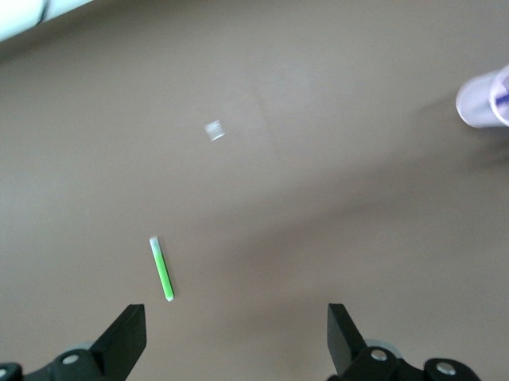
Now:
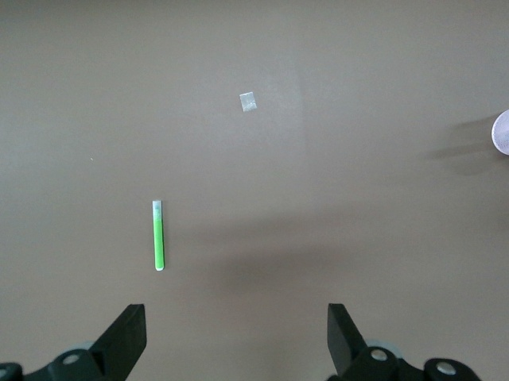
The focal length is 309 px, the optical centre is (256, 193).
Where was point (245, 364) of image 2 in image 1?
[267, 369]
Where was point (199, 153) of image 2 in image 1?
[180, 187]
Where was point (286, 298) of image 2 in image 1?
[291, 303]
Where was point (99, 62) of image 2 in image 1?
[72, 124]
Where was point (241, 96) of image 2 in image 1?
[206, 127]
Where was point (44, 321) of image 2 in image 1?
hidden
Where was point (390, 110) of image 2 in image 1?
[351, 108]
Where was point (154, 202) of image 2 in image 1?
[151, 239]
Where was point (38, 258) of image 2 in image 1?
[63, 309]
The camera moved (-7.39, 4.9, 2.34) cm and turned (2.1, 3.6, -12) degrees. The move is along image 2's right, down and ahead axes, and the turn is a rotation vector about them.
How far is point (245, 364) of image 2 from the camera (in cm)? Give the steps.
Match in image 1: (267, 369)
Lens distortion: small
With the camera's turn undone = (267, 369) rotated by (-2.1, -3.6, 12) degrees = (209, 381)
Shift in x = 209 - 245 = -36 px
Pixels from centre = 209 - 256 = -47 px
Depth = (focal length * move right - pixels from centre * move ahead) / shift = (309 * (-7.39) - (-47) * 2.34) / (-36) = (-2283.51 - (-109.98)) / (-36) = -2173.53 / (-36) = 60.4 cm
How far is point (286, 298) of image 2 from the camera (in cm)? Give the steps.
Match in image 1: (291, 303)
Lens distortion: small
With the camera's turn undone = (291, 303) rotated by (-2.1, -3.6, 12) degrees = (247, 318)
Shift in x = 247 - 286 = -39 px
Pixels from centre = 247 - 256 = -9 px
Depth = (focal length * move right - pixels from centre * move ahead) / shift = (309 * (-7.39) - (-9) * 2.34) / (-39) = (-2283.51 - (-21.06)) / (-39) = -2262.45 / (-39) = 58.0 cm
